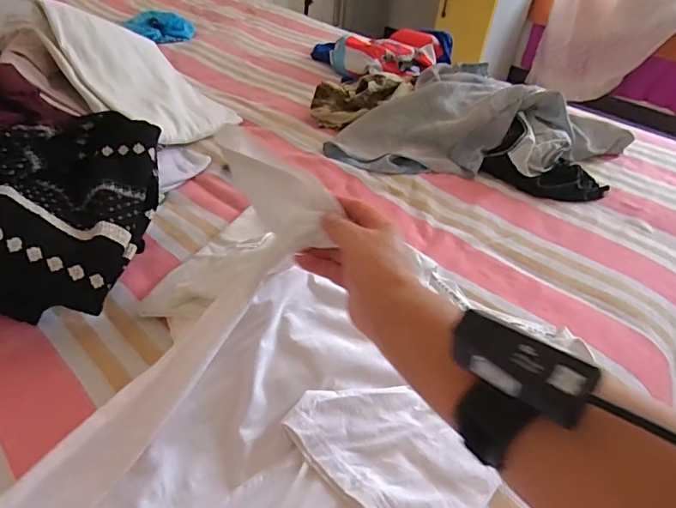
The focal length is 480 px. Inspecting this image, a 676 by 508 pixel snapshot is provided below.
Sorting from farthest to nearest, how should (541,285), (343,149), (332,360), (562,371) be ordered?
(343,149) → (541,285) → (332,360) → (562,371)

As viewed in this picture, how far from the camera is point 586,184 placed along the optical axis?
2.676ft

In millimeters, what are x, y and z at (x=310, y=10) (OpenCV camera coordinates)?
(-142, -1280, 2515)

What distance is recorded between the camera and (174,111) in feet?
2.621

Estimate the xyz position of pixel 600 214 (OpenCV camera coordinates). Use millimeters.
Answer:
(431, -66, 786)

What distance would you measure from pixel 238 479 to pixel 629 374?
0.432m

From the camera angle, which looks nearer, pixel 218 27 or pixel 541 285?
pixel 541 285

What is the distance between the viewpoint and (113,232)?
49.7 cm

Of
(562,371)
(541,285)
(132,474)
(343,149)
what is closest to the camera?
(562,371)

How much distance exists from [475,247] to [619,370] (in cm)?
24.2

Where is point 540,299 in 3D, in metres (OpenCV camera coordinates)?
(0.258, 0.057, 0.609)

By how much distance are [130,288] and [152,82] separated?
0.421 m

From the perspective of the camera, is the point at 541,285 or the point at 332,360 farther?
the point at 541,285

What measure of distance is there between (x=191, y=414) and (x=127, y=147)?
0.339m

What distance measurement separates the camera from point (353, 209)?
0.413 meters

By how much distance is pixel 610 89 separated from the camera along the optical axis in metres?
2.372

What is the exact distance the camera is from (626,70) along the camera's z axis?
89.06 inches

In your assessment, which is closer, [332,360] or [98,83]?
[332,360]

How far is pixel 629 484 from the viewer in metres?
0.214

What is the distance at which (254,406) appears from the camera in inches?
16.84

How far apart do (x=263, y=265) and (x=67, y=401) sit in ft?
0.730

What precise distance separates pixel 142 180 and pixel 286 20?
127.3cm

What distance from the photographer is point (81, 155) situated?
587 millimetres
